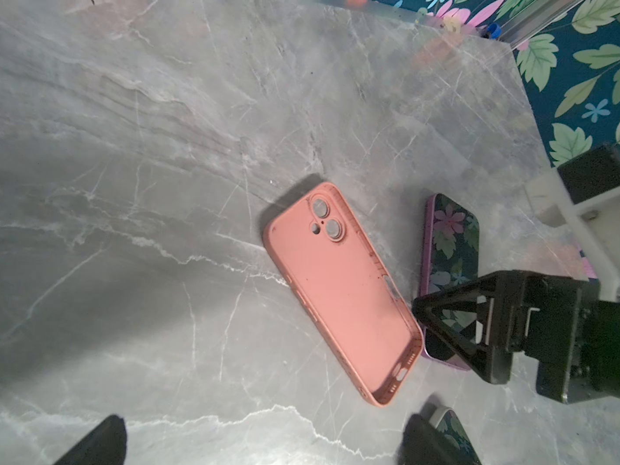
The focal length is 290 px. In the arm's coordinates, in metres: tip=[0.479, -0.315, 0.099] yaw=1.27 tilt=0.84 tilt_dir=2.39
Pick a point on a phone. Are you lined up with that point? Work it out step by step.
Phone: at (452, 236)
Spot straight below the gripper: (201, 401)
Offset right in the image ≈ 0.233 m
Offset up in the image ≈ 0.124 m
Image right, in the arm's axes = (cos(yaw), sin(yaw)) = (cos(1.27), sin(1.27)) = (0.296, 0.955)
Image up, in the arm's axes = (-sin(yaw), cos(yaw)) = (-0.955, 0.296)
Move = offset right × image right + offset up × image up = 0.233 × (0.296, 0.955) + 0.124 × (-0.955, 0.296) = (-0.049, 0.259) m
Target = tip + move = (0.479, -0.315) + (-0.049, 0.259) = (0.430, -0.056) m
Distance to move = √((-0.049)² + 0.259²) = 0.264 m
Lined up (within 0.02 m)? 0.264 ≥ 0.02, so no
